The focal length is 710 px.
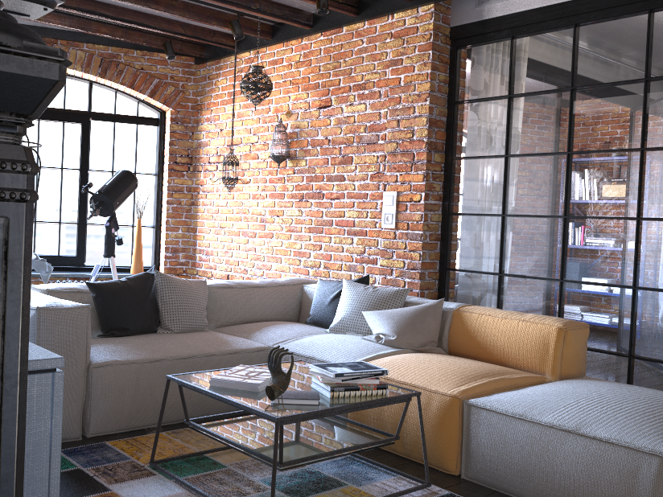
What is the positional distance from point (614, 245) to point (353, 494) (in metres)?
2.14

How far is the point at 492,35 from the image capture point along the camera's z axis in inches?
182

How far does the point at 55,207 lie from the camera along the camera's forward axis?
137 feet

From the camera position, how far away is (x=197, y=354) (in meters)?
3.78

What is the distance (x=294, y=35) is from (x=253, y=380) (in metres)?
3.63

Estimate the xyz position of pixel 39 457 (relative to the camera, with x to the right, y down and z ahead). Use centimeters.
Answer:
(-48, 34, 116)

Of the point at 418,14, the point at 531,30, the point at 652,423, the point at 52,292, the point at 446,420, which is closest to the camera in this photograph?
the point at 652,423

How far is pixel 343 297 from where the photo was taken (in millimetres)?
4536

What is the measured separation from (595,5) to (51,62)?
3953 mm

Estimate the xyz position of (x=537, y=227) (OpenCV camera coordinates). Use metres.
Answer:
(1.24, -0.13, 4.38)

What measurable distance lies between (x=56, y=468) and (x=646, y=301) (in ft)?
11.4

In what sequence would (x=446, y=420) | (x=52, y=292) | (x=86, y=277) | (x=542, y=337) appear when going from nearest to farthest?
(x=446, y=420) → (x=542, y=337) → (x=52, y=292) → (x=86, y=277)

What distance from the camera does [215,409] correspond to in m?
3.86

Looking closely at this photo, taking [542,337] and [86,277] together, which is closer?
[542,337]

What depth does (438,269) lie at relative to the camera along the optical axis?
4917mm

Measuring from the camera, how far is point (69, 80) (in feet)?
136

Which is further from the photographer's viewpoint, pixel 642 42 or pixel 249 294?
pixel 249 294

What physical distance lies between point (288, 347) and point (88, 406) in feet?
3.84

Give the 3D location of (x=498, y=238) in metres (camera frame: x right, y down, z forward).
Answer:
(1.06, -0.06, 4.59)

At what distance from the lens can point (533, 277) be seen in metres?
4.39

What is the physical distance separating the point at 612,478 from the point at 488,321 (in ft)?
4.62

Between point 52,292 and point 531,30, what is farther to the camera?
point 531,30

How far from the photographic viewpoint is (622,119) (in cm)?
401
